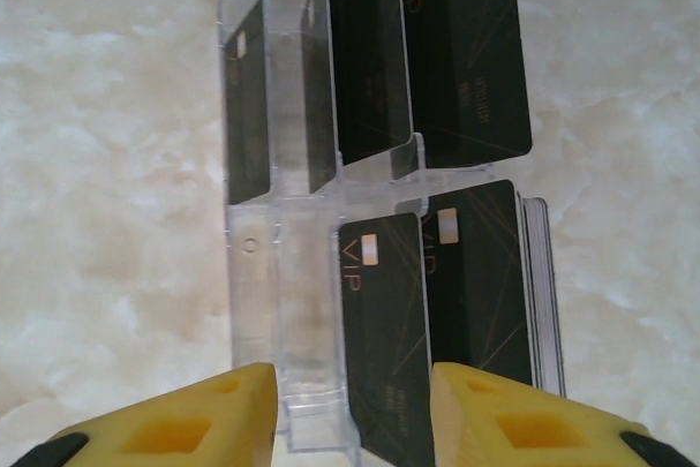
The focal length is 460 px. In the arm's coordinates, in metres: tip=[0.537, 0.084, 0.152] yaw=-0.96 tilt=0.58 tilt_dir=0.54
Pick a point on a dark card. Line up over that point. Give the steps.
Dark card: pixel (383, 301)
Spot straight below the gripper: (343, 333)
Error right in the image: about 0.013 m
Error up in the image: about 0.013 m
Image right, in the arm's axes = (cos(yaw), sin(yaw)) = (cos(-0.96), sin(-0.96)) = (0.574, -0.819)
Image up, in the arm's axes = (-sin(yaw), cos(yaw)) = (0.819, 0.574)
Move = error right * image right + error up * image up = 0.013 * (0.574, -0.819) + 0.013 * (0.819, 0.574) = (0.018, -0.003) m
Goal = tip + move = (0.537, 0.084) + (0.018, -0.003) = (0.555, 0.081) m
Length of the move = sqrt(0.018^2 + (-0.003)^2) = 0.018 m
Lined up already (within 0.02 m)? 0.018 < 0.02, so yes
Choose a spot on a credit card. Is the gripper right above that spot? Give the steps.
Credit card: pixel (248, 142)
Spot straight below the gripper: (343, 333)
Error right in the image: about -0.043 m
Error up in the image: about 0.082 m
Image right, in the arm's axes = (cos(yaw), sin(yaw)) = (cos(-0.96), sin(-0.96)) = (0.574, -0.819)
Image up, in the arm's axes = (-sin(yaw), cos(yaw)) = (0.819, 0.574)
Move = error right * image right + error up * image up = -0.043 * (0.574, -0.819) + 0.082 * (0.819, 0.574) = (0.042, 0.082) m
Goal = tip + move = (0.537, 0.084) + (0.042, 0.082) = (0.579, 0.166) m
Length of the move = sqrt(0.042^2 + 0.082^2) = 0.092 m
Lined up (within 0.02 m)? 0.092 >= 0.02, so no
